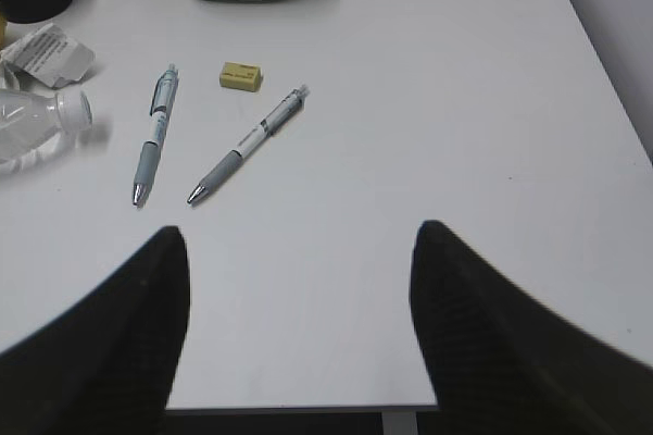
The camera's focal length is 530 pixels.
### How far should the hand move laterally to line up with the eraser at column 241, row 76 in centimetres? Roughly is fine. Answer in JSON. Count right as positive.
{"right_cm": -5}

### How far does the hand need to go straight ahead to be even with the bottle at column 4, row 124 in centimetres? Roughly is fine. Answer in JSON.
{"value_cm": 27}

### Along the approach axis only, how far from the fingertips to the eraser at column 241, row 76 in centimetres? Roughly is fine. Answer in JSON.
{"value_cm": 35}

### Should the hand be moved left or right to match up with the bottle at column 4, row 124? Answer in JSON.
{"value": "left"}

